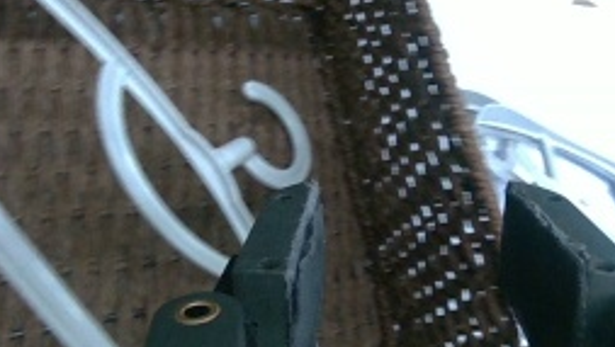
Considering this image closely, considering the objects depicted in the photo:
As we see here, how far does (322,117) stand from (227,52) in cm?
7.2

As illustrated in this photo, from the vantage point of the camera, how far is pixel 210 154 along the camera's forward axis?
0.250 metres

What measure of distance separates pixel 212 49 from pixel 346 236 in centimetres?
14.3

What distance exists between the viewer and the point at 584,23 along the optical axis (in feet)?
1.615

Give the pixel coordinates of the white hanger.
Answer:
[144,105]

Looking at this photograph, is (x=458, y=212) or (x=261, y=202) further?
(x=261, y=202)

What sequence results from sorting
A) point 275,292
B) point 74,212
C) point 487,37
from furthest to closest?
1. point 487,37
2. point 74,212
3. point 275,292

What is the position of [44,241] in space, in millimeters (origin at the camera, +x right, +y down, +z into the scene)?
(-122, 32, 260)

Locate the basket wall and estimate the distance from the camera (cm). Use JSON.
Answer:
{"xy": [399, 178], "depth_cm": 26.4}

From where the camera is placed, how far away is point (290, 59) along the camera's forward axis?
35.2 centimetres

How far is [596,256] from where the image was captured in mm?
71

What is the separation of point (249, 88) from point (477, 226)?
6.32 inches

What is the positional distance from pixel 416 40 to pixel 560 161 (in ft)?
0.711

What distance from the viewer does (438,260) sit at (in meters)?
0.232

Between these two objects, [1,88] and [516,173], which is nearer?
[1,88]

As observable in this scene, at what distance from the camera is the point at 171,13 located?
34.1 centimetres

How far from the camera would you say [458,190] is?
0.214 meters

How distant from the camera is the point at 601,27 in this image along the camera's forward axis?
498 mm

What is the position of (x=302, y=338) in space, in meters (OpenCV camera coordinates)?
(-0.001, 0.027, 0.085)
